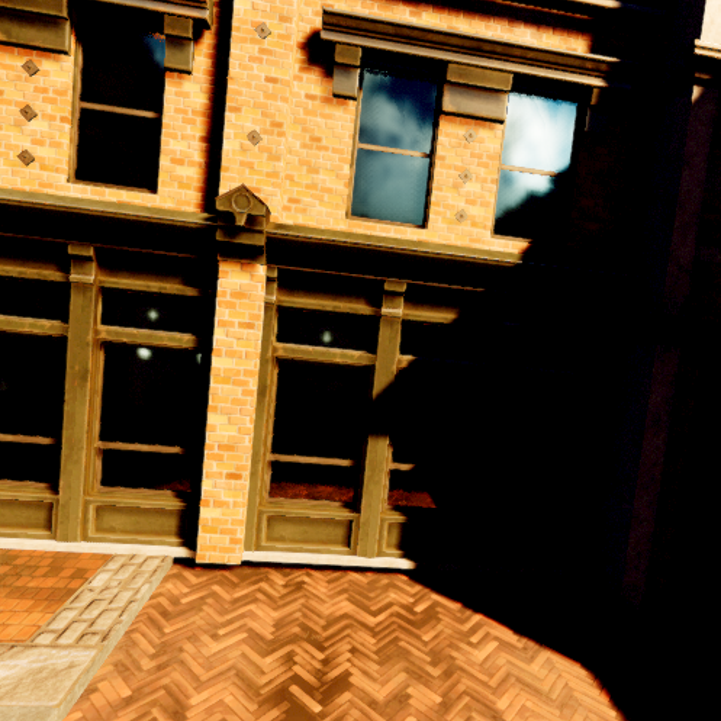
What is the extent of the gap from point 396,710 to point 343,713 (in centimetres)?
44

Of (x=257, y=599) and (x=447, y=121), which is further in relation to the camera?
(x=447, y=121)

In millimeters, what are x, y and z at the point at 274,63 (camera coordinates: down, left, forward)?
(-3304, 932, 5248)

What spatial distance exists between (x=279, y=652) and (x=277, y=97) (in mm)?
5709

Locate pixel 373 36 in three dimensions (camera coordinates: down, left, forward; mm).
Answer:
(-3709, -167, 5348)

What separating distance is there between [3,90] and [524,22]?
6.04 meters

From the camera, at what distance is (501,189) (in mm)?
5808

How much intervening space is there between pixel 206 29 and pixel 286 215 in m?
2.22

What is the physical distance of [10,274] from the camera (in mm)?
5425

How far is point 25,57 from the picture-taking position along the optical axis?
5.38m

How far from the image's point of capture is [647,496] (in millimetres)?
5177

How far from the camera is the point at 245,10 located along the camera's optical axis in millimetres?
5200

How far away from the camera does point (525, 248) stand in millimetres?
5757

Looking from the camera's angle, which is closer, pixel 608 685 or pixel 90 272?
pixel 608 685

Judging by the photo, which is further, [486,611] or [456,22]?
[456,22]

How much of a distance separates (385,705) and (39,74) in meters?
7.26

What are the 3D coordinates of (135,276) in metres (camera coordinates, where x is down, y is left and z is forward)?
(-0.97, 2.56, 5.51)

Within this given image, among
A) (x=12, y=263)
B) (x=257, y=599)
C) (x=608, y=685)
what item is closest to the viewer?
(x=608, y=685)

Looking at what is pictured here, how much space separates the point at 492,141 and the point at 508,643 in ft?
18.7

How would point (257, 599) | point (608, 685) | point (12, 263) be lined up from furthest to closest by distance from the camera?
point (12, 263) > point (257, 599) > point (608, 685)

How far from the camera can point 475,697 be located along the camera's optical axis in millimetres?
3919

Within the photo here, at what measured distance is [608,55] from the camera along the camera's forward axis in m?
5.63

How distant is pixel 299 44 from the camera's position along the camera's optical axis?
216 inches
